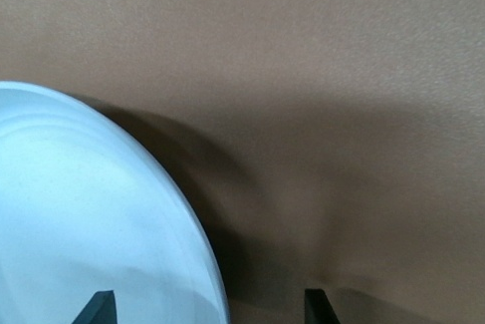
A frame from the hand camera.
fingertip move to the plate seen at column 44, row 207: left: 87 millimeters; up: 32 millimeters; forward: 38 millimeters
